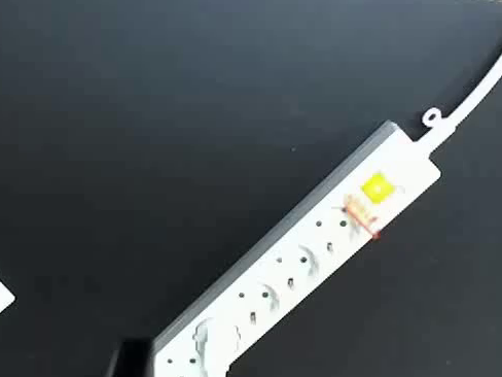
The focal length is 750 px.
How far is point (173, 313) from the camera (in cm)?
63.7
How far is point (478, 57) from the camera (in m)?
0.559
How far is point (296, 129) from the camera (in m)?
0.577
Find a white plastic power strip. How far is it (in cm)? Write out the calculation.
Position in the image: (387, 172)
Edges: (255, 245), (304, 298)
Size in the image = √((304 - 255)² + (298 - 245)²) = 72 px
Physical size ≈ 5.7 cm
Distance from the camera = focal length × physical size / size in the image = 750 × 5.7 / 72 = 59.4 cm
